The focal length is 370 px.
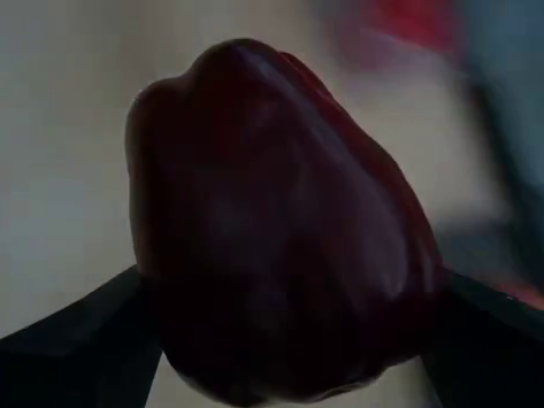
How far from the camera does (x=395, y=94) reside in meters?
0.30

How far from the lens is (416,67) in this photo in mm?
318

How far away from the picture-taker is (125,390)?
0.07 metres

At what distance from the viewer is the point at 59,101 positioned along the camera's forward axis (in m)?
0.21

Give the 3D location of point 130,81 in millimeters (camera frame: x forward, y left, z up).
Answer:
(229, 88, 77)

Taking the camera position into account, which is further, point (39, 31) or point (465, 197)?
point (465, 197)

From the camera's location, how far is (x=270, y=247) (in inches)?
2.87

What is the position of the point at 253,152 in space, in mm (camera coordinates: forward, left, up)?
(74, 4, 10)

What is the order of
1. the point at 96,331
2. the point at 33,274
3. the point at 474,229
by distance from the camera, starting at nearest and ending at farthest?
the point at 96,331
the point at 33,274
the point at 474,229

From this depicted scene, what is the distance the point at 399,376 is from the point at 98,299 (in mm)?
254

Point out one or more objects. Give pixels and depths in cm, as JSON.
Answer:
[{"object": "dark red apple-like fruit", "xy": [273, 216], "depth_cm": 7.3}]

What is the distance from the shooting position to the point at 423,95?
316 mm

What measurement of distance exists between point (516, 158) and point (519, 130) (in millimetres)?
24

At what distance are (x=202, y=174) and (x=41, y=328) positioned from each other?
39 mm

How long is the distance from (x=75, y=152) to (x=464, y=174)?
0.964ft

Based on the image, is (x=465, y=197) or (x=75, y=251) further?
(x=465, y=197)

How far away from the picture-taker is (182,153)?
7.4 cm

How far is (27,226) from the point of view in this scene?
19.7 centimetres
